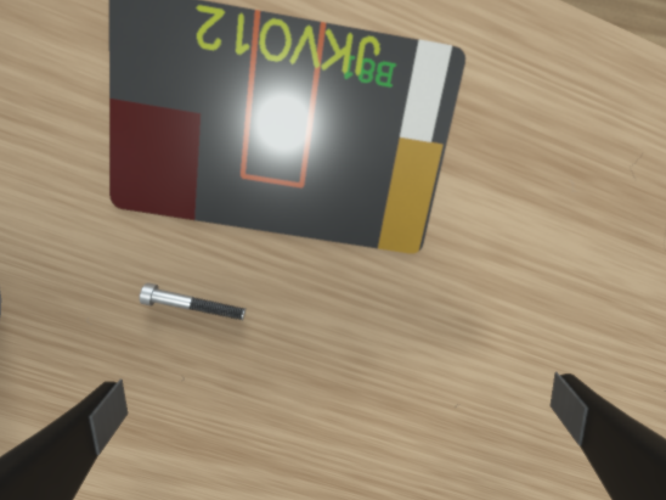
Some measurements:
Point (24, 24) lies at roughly 10.8 cm from the camera.
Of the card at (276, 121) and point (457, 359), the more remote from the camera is point (457, 359).
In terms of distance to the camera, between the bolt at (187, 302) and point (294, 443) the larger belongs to point (294, 443).
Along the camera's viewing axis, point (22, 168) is 11.9 cm out.
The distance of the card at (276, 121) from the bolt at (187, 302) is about 5.6 cm.
